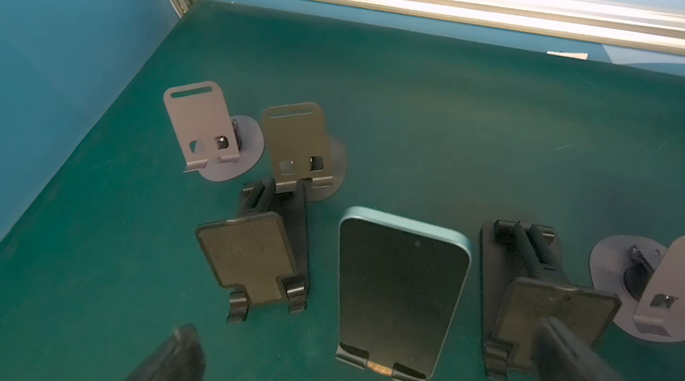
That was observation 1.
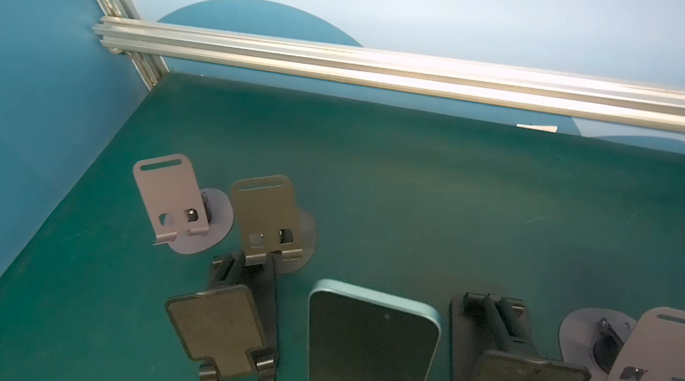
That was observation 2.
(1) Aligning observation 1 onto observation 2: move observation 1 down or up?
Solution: down
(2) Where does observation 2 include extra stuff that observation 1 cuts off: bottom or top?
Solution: top
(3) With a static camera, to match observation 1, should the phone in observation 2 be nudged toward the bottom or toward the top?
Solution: toward the top
